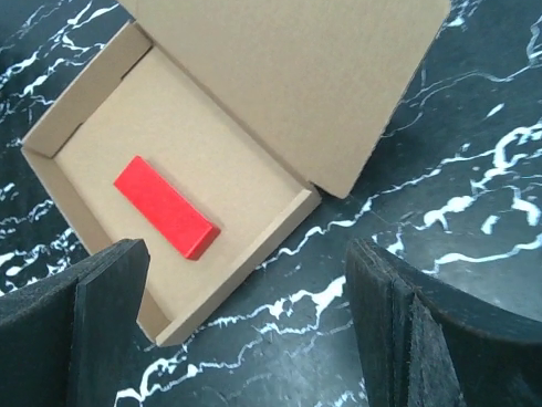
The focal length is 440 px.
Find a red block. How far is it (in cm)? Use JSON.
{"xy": [185, 228], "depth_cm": 29.0}
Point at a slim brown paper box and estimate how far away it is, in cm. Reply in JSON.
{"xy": [293, 35], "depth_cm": 22.1}
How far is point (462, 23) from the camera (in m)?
0.277
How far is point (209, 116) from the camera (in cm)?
32.7
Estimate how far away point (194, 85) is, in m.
0.340
